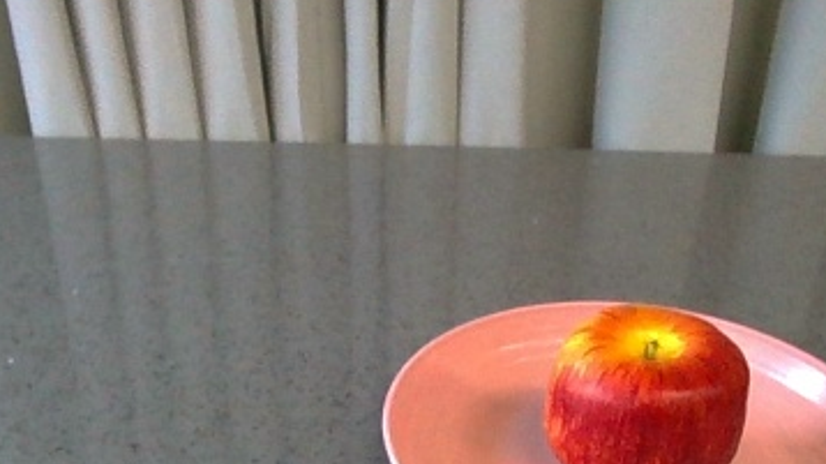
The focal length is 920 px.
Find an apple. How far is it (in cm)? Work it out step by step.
Position in the image: (651, 382)
Endpoints: (551, 373), (739, 436)
Span in the image = sqrt((739 - 551)^2 + (436 - 373)^2) = 198 px
Physical span ≈ 6.7 cm
Depth = focal length * physical span / span in the image = 920 * 6.7 / 198 = 31.1 cm
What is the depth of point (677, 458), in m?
0.307
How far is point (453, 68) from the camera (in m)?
0.695
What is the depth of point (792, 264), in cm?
54.4
